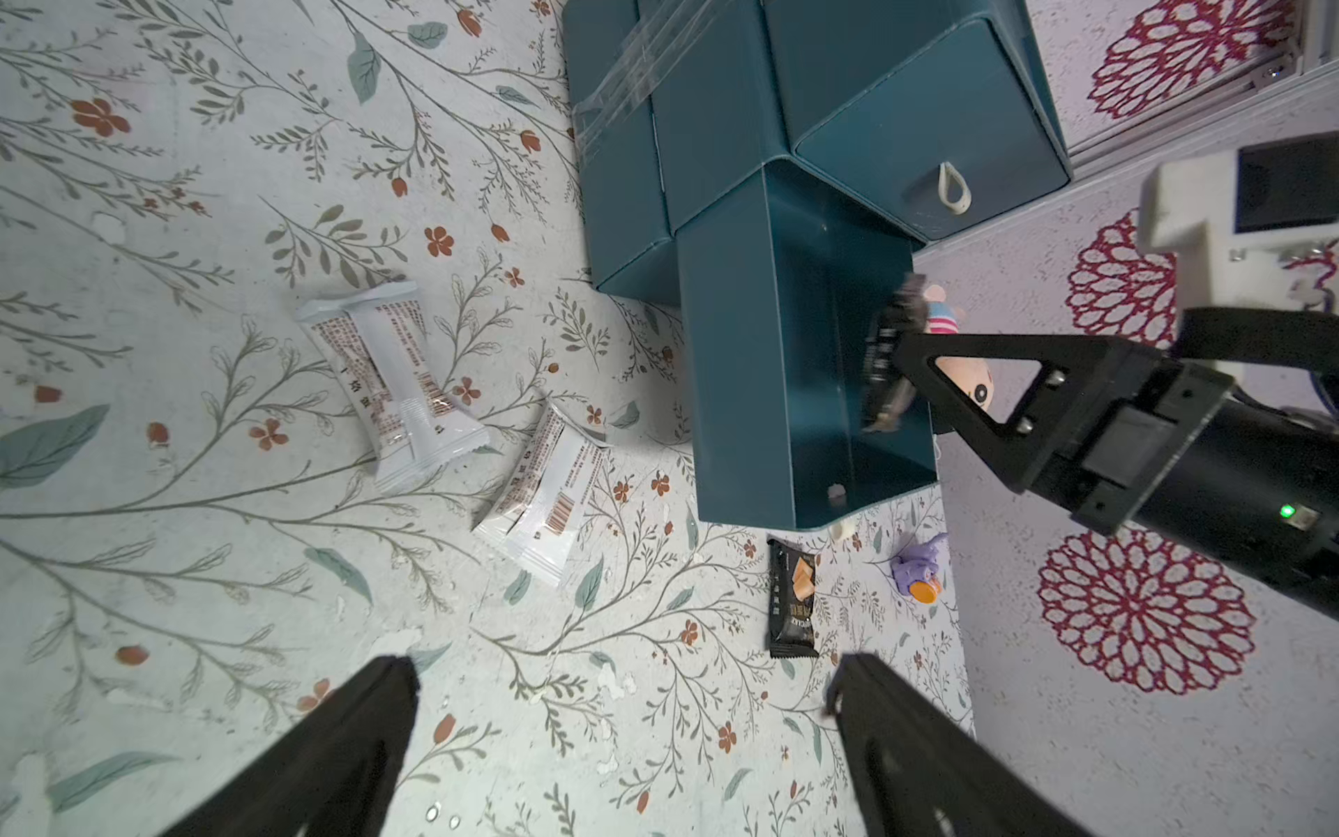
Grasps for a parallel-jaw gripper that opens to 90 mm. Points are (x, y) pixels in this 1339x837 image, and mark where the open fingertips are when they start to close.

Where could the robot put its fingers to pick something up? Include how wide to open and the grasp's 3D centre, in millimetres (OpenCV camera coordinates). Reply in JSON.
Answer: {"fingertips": [[330, 404], [448, 364]], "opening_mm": 55, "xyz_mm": [-114, -14, 221]}

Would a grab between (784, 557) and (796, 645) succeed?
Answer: No

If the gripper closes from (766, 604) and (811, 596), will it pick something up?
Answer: Yes

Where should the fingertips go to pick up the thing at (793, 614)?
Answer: [[788, 665], [799, 545]]

